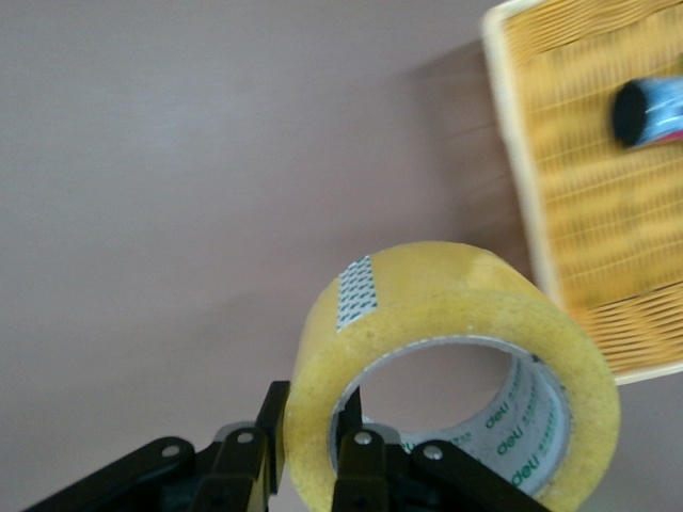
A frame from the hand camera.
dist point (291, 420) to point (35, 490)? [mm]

About 406 mm.

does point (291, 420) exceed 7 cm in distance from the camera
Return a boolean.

True

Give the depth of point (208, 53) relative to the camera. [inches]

Somewhere near 12.1 in.

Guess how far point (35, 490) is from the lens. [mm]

It's 384 mm away.

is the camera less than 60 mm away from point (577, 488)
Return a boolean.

False

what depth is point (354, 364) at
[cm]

That's 12.4 cm.

